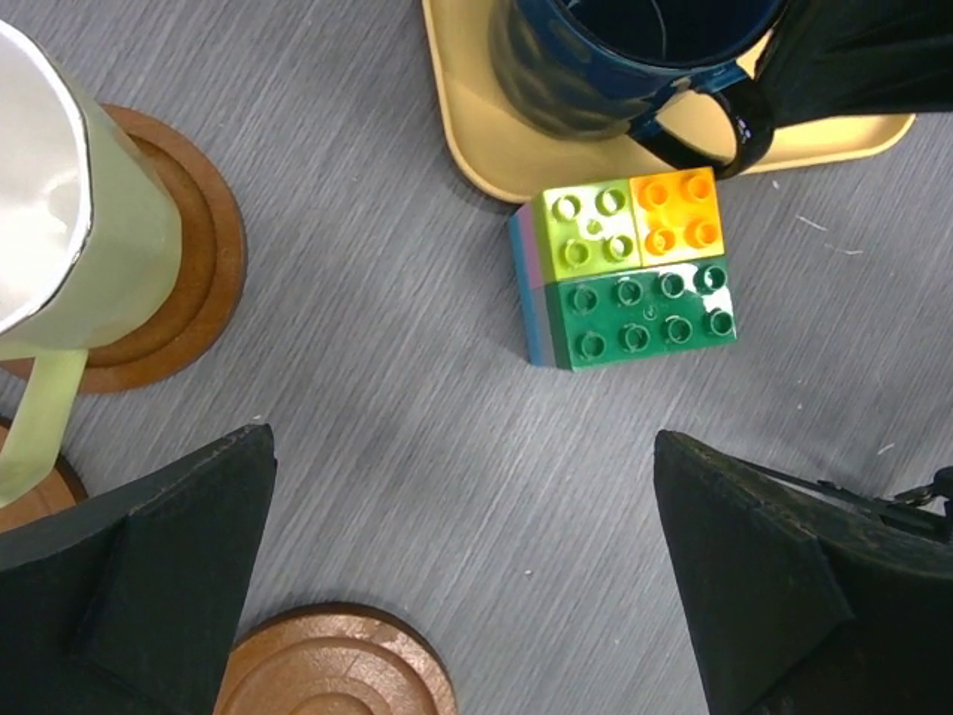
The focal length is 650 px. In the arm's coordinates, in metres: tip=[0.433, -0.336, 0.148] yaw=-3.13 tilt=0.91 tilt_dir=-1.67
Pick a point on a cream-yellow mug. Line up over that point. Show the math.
Cream-yellow mug: at (12, 225)
Going straight down, the gripper lands at: (423, 414)
Gap right in the picture: about -0.149 m
Gap up in the picture: about 0.070 m
Picture right, in the arm's axes = (cos(yaw), sin(yaw)) = (cos(-3.13), sin(-3.13)) = (-1.000, -0.012)
Picture up, in the arm's axes = (-sin(yaw), cos(yaw)) = (0.012, -1.000)
Move = gap right * picture right + gap up * picture up = -0.149 * (-1.000, -0.012) + 0.070 * (0.012, -1.000) = (0.150, -0.068) m
Goal = tip + move = (0.433, -0.336) + (0.150, -0.068) = (0.583, -0.404) m
Distance to move = sqrt(0.150^2 + (-0.068)^2) = 0.165 m
Lined up already (within 0.02 m)? 0.165 >= 0.02, so no
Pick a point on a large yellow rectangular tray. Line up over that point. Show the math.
Large yellow rectangular tray: at (513, 160)
Going straight down, the gripper lands at: (423, 414)
Gap right in the picture: about 0.037 m
Gap up in the picture: about 0.108 m
Picture right, in the arm's axes = (cos(yaw), sin(yaw)) = (cos(-3.13), sin(-3.13)) = (-1.000, -0.012)
Picture up, in the arm's axes = (-sin(yaw), cos(yaw)) = (0.012, -1.000)
Move = gap right * picture right + gap up * picture up = 0.037 * (-1.000, -0.012) + 0.108 * (0.012, -1.000) = (-0.036, -0.108) m
Goal = tip + move = (0.433, -0.336) + (-0.036, -0.108) = (0.397, -0.444) m
Distance to move = sqrt((-0.036)^2 + (-0.108)^2) = 0.114 m
Lined up already (within 0.02 m)? 0.114 >= 0.02, so no
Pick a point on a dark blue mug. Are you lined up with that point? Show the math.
Dark blue mug: at (593, 59)
Going straight down, the gripper lands at: (423, 414)
Gap right in the picture: about 0.047 m
Gap up in the picture: about 0.115 m
Picture right, in the arm's axes = (cos(yaw), sin(yaw)) = (cos(-3.13), sin(-3.13)) = (-1.000, -0.012)
Picture up, in the arm's axes = (-sin(yaw), cos(yaw)) = (0.012, -1.000)
Move = gap right * picture right + gap up * picture up = 0.047 * (-1.000, -0.012) + 0.115 * (0.012, -1.000) = (-0.046, -0.116) m
Goal = tip + move = (0.433, -0.336) + (-0.046, -0.116) = (0.387, -0.452) m
Distance to move = sqrt((-0.046)^2 + (-0.116)^2) = 0.125 m
Lined up (within 0.02 m)? 0.125 >= 0.02, so no
